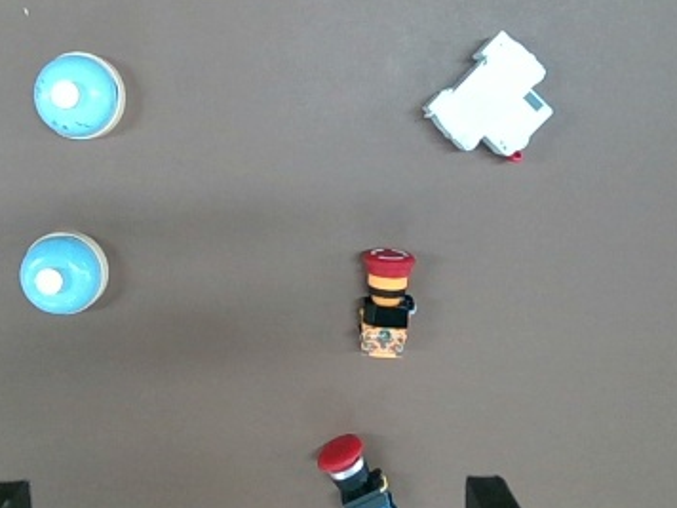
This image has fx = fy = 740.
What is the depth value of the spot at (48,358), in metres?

It's roughly 0.576 m from the lens.

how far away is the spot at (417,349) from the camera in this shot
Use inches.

It's 22.8 in away.

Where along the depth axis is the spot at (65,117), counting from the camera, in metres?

About 0.504 m from the camera.

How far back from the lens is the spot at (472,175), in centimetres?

55.7 cm from the camera.

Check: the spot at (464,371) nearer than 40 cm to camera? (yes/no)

No.

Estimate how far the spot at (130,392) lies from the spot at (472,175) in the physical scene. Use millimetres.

That's roughly 316 mm.

